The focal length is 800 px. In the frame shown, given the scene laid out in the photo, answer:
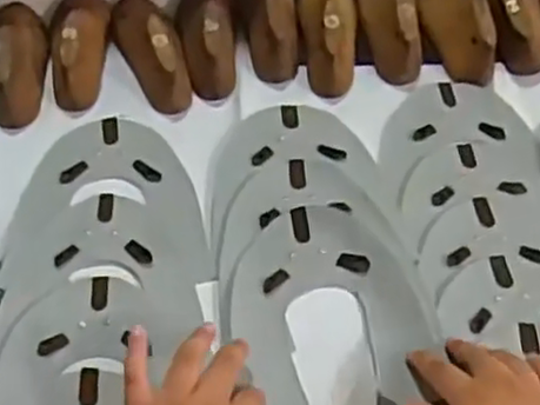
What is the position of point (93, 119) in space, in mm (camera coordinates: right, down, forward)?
(-149, -70, 667)

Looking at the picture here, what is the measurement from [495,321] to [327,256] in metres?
0.127

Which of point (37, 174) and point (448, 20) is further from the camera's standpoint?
point (448, 20)

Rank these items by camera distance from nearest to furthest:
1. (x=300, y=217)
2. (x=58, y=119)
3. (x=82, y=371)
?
(x=82, y=371) → (x=300, y=217) → (x=58, y=119)

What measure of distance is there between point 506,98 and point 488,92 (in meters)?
0.016

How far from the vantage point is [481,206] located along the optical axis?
63.1 centimetres

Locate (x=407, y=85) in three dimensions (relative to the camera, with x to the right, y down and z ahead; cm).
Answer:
(11.8, -10.1, 70.1)

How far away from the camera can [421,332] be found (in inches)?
21.85

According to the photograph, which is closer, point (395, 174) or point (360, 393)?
point (360, 393)

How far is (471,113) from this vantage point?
68.8cm

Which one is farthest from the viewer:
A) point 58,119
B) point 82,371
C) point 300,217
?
point 58,119

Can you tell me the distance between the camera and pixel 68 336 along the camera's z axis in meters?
0.544

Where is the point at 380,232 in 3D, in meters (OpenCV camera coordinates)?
(0.083, 0.023, 0.602)

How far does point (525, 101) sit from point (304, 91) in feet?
0.624

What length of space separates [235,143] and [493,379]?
11.17 inches

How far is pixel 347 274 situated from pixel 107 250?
7.05 inches

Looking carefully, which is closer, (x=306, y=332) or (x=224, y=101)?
(x=306, y=332)

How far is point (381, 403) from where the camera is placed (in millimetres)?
530

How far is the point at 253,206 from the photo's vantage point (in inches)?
24.27

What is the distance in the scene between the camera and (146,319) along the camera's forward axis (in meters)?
0.561

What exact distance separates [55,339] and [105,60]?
27.5 cm

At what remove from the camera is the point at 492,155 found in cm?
66.3

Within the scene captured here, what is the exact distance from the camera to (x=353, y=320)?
0.566 m
